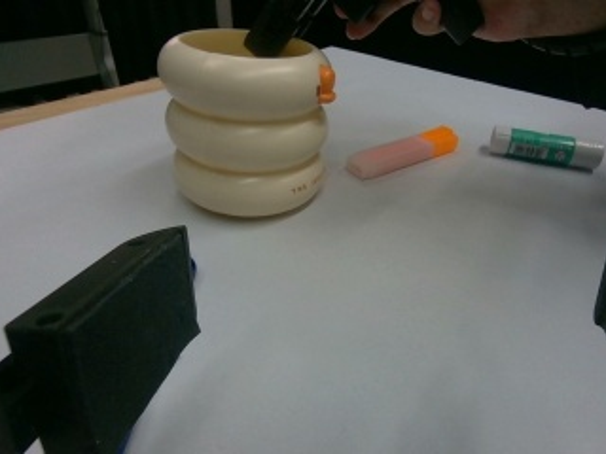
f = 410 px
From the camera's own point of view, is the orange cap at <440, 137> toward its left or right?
right
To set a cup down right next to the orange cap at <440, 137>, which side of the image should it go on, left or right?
right
